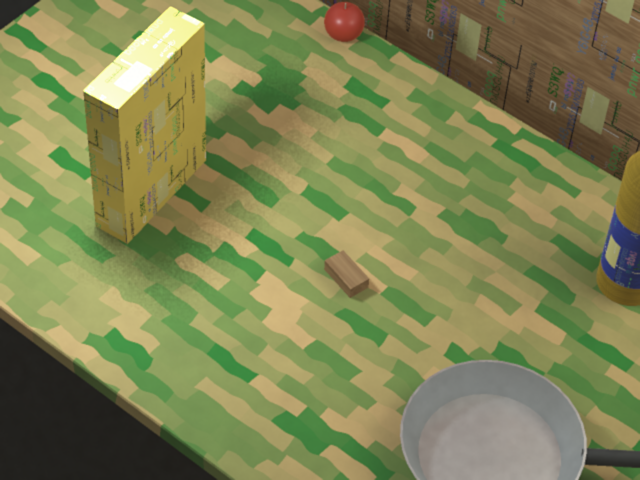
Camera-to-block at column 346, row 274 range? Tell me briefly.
I'd say 2.46 m.
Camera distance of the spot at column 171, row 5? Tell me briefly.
Roughly 2.80 m from the viewpoint.
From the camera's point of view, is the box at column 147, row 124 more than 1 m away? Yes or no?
yes
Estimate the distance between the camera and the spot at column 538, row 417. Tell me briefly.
Somewhere near 2.34 m.
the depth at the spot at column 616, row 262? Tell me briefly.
Its depth is about 2.41 m.
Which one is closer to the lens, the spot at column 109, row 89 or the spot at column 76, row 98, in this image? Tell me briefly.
Going with the spot at column 109, row 89.
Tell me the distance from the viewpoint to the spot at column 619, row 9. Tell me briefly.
I'd estimate 2.75 m.
